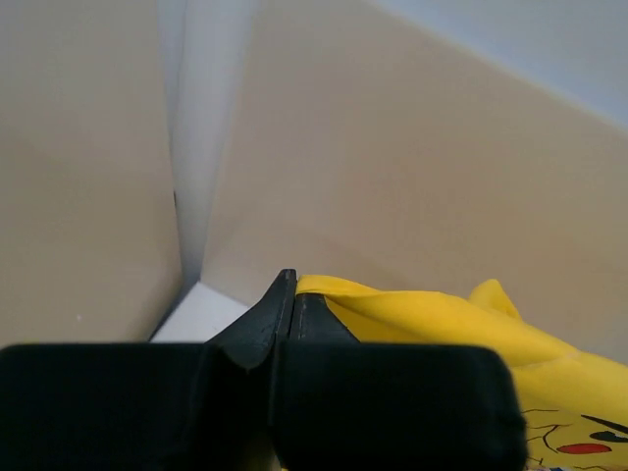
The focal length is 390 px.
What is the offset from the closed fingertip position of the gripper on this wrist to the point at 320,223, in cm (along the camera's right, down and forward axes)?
(1.4, -3.7, 34.2)

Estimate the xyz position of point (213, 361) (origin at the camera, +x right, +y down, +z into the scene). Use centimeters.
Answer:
(-1.0, 1.3, 4.0)

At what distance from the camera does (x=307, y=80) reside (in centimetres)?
37.1

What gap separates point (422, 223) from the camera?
0.435 m

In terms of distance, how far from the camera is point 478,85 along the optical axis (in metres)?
0.323

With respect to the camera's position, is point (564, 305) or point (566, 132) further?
point (564, 305)

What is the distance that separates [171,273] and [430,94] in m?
0.496

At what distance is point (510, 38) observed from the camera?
306 mm

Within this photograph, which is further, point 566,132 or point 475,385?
point 566,132

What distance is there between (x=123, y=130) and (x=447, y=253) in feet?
1.223

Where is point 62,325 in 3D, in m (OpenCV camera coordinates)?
(-0.263, 0.090, 0.399)

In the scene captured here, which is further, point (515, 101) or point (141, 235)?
point (141, 235)

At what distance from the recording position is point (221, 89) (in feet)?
1.351

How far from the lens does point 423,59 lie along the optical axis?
32.5 centimetres

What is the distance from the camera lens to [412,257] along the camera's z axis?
0.477 metres

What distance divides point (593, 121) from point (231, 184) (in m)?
0.389

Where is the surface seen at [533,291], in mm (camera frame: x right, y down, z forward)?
(256, 62, 447)

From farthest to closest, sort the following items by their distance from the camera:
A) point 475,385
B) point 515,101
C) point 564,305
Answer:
1. point 564,305
2. point 515,101
3. point 475,385

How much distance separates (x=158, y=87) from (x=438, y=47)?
0.916 feet

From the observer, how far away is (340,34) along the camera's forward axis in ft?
1.097

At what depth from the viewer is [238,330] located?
89mm

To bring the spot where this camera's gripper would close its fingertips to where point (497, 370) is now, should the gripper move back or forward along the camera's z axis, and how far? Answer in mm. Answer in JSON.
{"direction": "back", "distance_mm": 116}

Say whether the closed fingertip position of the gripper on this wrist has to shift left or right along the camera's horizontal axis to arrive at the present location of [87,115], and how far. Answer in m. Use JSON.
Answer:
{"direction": "left", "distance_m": 0.182}

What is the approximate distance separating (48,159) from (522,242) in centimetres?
44.7

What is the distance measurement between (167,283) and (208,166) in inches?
9.88

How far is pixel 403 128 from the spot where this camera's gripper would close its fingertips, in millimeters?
268

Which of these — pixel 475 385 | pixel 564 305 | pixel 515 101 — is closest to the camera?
pixel 475 385
